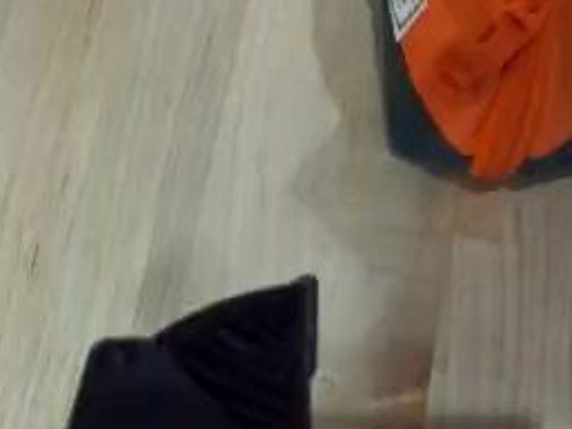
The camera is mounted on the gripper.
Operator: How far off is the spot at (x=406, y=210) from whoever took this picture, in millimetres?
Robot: 294 mm.
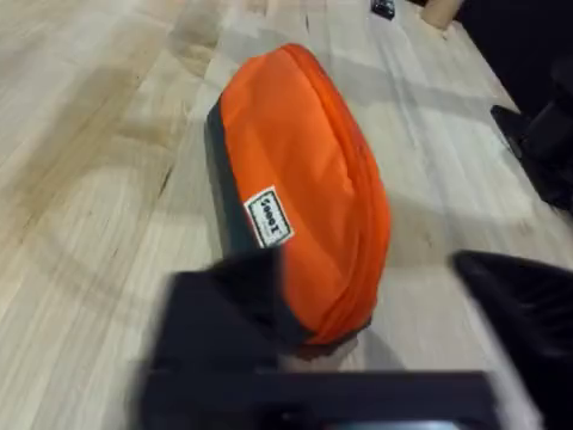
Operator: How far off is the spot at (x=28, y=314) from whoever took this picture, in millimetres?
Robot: 203 mm.
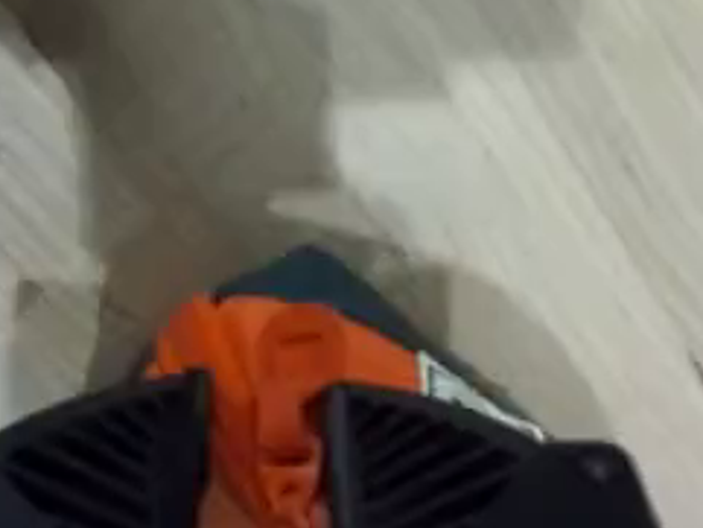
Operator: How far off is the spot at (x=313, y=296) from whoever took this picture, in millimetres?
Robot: 253 mm.
